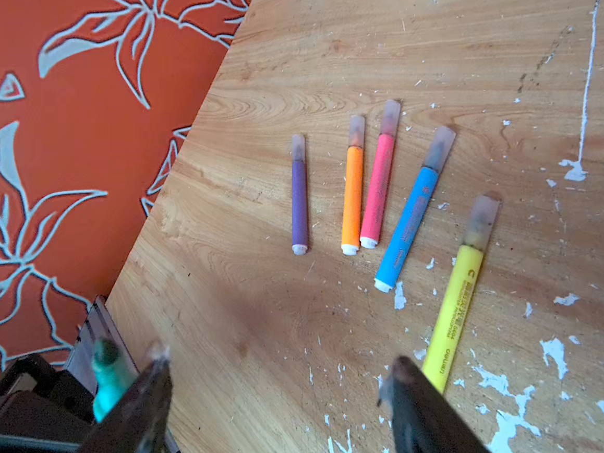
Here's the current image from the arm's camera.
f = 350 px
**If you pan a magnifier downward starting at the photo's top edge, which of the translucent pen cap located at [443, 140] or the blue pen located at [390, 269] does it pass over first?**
the translucent pen cap

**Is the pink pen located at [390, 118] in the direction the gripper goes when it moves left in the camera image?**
no

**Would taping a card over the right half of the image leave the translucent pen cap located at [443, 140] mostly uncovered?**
no

